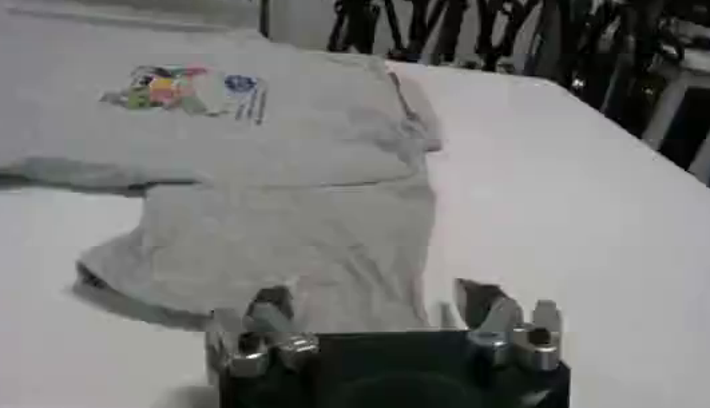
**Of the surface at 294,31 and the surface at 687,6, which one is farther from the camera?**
The surface at 294,31 is farther.

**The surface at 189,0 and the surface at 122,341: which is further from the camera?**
The surface at 189,0 is further.

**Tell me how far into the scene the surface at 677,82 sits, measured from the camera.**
121.7 cm.

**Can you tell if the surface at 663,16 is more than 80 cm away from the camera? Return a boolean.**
True

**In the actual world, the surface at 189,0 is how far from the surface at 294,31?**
About 66.2 cm, straight-line.

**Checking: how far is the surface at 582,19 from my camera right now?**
Its depth is about 117.2 cm.

